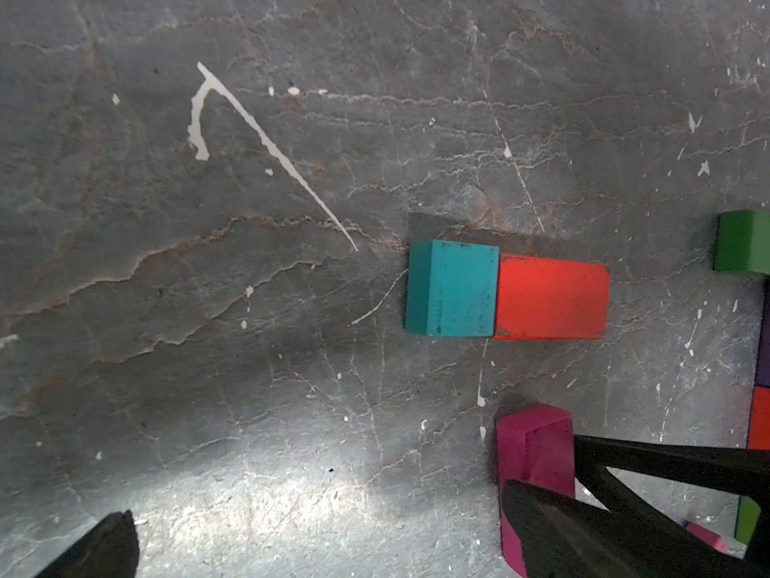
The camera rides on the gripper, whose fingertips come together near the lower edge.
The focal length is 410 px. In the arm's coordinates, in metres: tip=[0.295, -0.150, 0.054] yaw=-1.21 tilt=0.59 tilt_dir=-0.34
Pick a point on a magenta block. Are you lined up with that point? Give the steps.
Magenta block: pixel (533, 458)
Spot straight below the gripper: (280, 469)
Offset right in the picture ≈ 0.100 m
Offset up in the picture ≈ -0.007 m (as if seen from straight overhead; perspective puts the point's pixel above the landing spot)
Picture right, in the arm's axes = (cos(yaw), sin(yaw)) = (cos(-1.21), sin(-1.21)) = (0.353, -0.936)
Picture up, in the arm's axes = (-sin(yaw), cos(yaw)) = (0.936, 0.353)
Move = offset right × picture right + offset up × picture up = 0.100 × (0.353, -0.936) + (-0.007) × (0.936, 0.353) = (0.029, -0.096) m
Goal = tip + move = (0.295, -0.150) + (0.029, -0.096) = (0.324, -0.246) m
Length of the move = √(0.029² + (-0.096)²) = 0.100 m
Lined up (within 0.02 m)? 0.100 ≥ 0.02, so no
